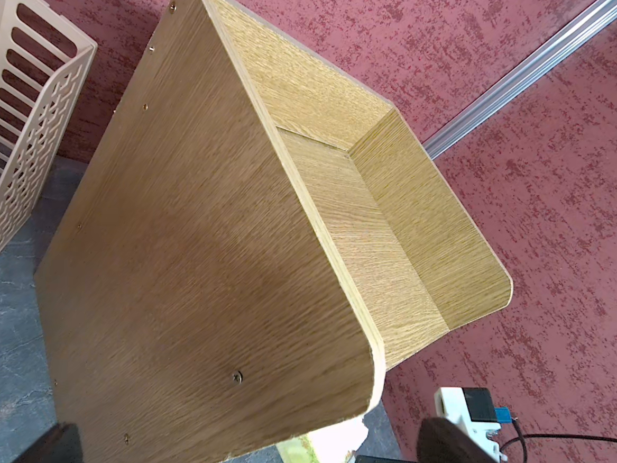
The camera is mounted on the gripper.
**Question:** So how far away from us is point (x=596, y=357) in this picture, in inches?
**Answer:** 27.0 in.

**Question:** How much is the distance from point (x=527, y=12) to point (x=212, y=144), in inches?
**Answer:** 28.5 in.

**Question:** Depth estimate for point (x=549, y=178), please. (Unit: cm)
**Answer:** 77.3 cm.

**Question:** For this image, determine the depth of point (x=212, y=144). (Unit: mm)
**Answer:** 206 mm.

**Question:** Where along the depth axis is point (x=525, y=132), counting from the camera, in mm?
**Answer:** 812 mm.

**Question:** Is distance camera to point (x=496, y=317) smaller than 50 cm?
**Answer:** No.

